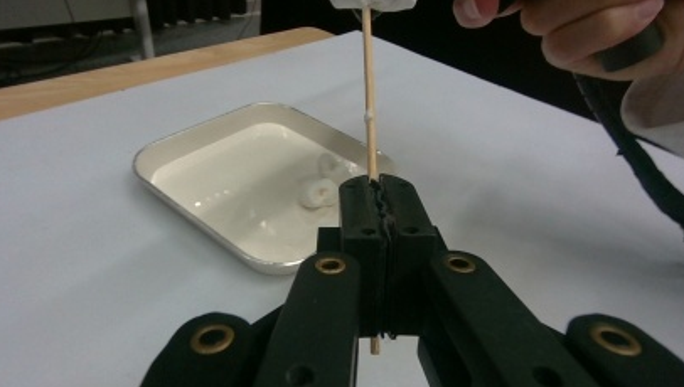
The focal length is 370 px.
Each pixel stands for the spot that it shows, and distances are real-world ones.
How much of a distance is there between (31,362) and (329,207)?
0.593 feet

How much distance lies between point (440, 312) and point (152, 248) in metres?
0.200

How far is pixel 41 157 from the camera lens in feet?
0.854

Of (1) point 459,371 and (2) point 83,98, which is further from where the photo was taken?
(2) point 83,98

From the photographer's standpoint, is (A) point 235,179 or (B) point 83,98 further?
(B) point 83,98

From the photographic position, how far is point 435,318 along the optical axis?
0.073 m

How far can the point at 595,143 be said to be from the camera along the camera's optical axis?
1.415 ft

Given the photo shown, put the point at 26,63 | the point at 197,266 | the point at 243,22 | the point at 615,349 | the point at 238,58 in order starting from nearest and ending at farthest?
the point at 615,349 < the point at 197,266 < the point at 238,58 < the point at 26,63 < the point at 243,22

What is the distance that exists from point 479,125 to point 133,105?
35.8 cm

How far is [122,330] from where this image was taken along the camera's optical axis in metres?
0.177

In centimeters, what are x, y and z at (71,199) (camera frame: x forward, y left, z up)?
(23.5, 17.7, -0.4)

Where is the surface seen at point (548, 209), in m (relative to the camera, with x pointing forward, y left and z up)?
(0.315, -0.178, -0.014)

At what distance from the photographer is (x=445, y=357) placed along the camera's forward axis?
2.66 inches

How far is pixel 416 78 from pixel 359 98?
12.1 centimetres

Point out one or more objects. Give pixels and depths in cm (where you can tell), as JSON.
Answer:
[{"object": "tray floor", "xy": [235, 187], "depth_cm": 26.7}, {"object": "thin wooden skewer", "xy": [369, 101]}]

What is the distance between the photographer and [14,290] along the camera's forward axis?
0.601 feet

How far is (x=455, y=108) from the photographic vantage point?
1.450 feet

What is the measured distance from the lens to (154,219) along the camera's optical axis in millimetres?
234
